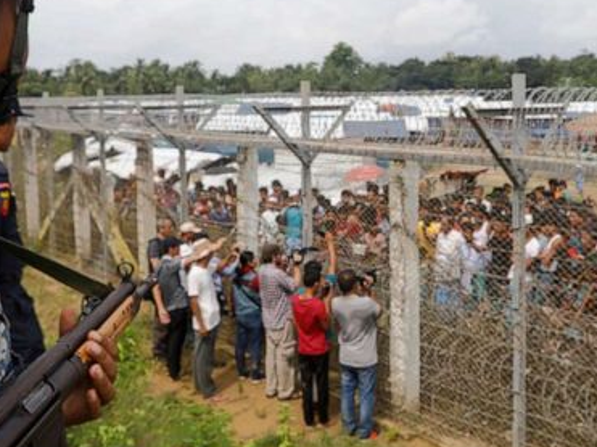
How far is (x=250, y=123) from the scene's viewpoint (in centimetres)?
884

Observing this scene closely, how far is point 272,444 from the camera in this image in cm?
731

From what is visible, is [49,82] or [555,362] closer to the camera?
[555,362]

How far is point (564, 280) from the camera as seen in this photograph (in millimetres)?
5771

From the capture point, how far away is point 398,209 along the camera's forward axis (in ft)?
22.2

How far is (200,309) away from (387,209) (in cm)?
247

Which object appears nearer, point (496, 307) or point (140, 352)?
point (496, 307)

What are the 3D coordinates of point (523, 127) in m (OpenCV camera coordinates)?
(1.76, -0.74, 5.55)

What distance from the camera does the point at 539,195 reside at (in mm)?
6791

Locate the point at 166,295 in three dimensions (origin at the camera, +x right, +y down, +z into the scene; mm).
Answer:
(-1437, 776, 8642)

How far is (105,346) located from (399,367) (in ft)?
18.8

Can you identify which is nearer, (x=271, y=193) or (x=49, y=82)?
(x=271, y=193)

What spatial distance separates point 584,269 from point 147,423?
407 centimetres

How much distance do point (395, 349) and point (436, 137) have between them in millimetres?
2186

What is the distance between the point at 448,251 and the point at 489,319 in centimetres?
81

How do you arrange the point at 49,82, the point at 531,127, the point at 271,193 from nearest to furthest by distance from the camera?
the point at 531,127 → the point at 271,193 → the point at 49,82

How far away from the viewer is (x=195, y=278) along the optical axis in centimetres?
846

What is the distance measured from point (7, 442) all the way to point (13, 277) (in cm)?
267

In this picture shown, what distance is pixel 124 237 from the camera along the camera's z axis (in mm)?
12109

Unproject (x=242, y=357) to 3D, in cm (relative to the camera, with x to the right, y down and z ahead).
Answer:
(-62, 157, 913)

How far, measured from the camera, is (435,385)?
7061 millimetres

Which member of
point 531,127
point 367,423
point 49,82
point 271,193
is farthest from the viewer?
point 49,82

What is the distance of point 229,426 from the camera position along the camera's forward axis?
7.79m
